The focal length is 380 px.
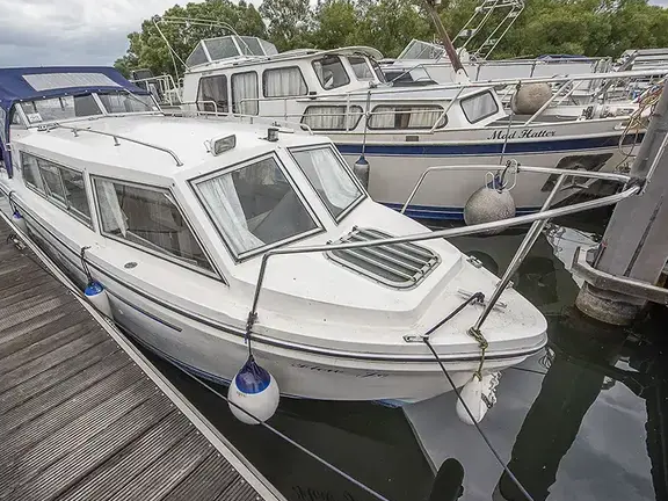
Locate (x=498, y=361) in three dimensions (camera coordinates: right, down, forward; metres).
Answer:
(1.14, 0.77, 2.69)

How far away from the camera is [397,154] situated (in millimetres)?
7032

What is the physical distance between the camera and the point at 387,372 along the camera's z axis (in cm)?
271

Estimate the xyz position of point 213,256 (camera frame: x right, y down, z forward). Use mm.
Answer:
(-953, 47, 2943)

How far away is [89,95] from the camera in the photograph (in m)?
6.16

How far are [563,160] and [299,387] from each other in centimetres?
594

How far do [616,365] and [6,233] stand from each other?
320 inches

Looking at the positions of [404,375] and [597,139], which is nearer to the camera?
[404,375]

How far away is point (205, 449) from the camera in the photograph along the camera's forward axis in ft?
8.13

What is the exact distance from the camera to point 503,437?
345 centimetres

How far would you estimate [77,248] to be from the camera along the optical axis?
393 centimetres

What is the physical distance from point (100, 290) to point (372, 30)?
26.6m

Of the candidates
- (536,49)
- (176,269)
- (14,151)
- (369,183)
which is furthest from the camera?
(536,49)

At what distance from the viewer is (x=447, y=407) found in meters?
3.61

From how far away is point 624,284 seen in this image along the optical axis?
4.24 metres

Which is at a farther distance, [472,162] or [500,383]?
[472,162]

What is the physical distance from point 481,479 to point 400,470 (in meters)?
0.64

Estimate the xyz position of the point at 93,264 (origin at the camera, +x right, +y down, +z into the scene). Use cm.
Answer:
(-245, 14, 373)

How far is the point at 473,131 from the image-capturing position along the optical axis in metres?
6.50

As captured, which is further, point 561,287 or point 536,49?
point 536,49

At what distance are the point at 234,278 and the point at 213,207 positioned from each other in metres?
0.63

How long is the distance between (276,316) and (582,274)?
3796 mm

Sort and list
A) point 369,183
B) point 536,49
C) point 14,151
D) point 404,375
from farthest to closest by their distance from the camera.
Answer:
point 536,49
point 369,183
point 14,151
point 404,375
